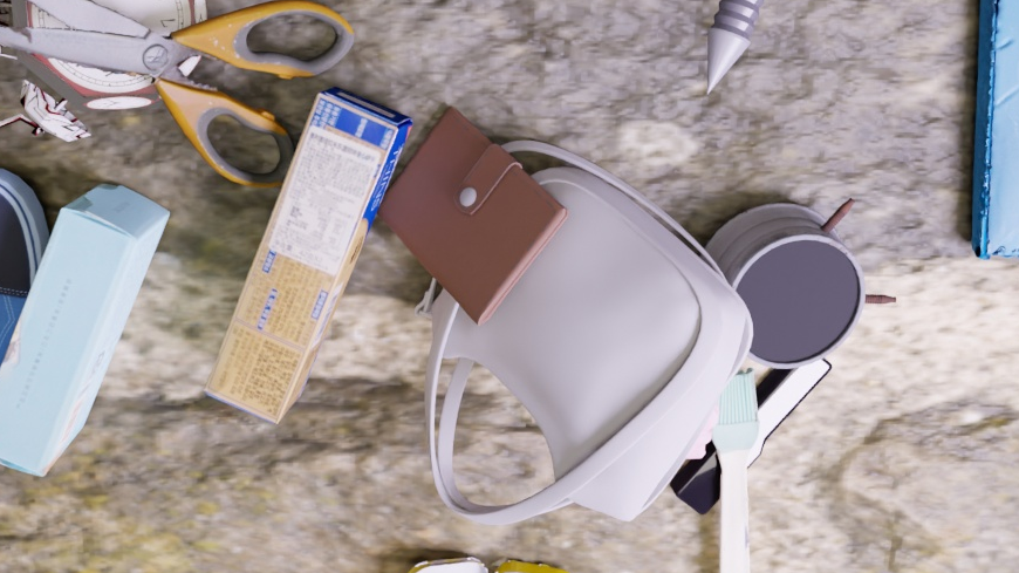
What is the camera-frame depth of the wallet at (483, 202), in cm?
65.4
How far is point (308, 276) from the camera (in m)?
0.648
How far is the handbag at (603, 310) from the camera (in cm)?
66.8
